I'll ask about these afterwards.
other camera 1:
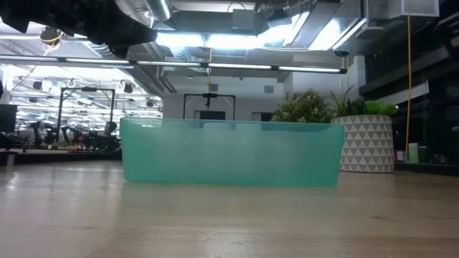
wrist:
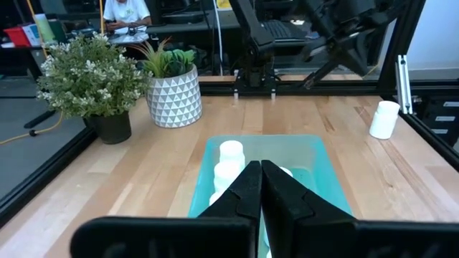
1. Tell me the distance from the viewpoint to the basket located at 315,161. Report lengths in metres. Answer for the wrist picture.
Roughly 0.392 m.
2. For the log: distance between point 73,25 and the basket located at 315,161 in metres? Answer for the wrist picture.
Roughly 2.625 m.
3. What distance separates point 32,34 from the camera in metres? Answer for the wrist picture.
Roughly 2.005 m.
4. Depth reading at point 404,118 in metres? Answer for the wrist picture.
Roughly 0.555 m.
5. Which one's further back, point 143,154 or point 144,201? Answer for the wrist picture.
Point 143,154.
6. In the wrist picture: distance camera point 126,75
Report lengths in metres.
Roughly 0.452 m.
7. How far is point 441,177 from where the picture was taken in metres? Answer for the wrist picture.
Roughly 0.386 m.
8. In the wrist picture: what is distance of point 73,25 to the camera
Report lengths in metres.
Roughly 2.159 m.
